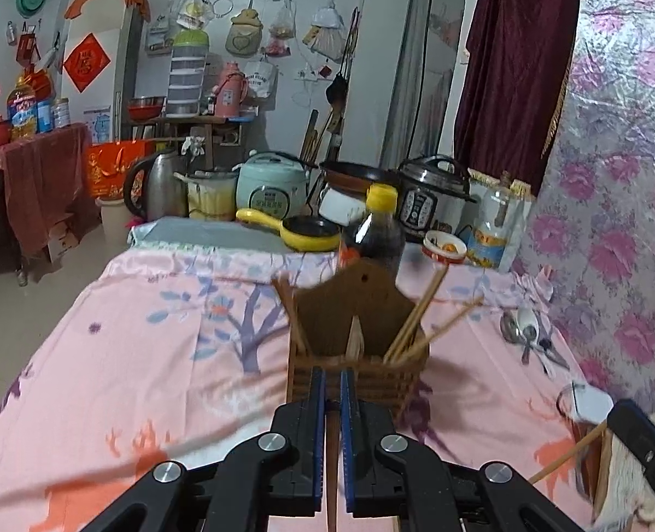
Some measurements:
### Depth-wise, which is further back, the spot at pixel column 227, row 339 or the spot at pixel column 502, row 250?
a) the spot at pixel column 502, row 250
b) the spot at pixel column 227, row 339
a

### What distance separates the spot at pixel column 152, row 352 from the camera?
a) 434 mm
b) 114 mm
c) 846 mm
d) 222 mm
a

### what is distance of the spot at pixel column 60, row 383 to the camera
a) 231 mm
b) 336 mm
b

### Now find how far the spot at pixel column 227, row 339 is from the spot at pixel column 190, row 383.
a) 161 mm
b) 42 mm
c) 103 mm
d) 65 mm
c

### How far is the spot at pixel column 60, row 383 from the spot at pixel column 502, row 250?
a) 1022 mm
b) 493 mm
a

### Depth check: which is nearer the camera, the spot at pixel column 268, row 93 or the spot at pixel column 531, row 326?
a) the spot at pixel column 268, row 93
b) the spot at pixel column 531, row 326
b

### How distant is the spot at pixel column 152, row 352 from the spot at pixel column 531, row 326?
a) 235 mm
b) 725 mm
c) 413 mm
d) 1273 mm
b

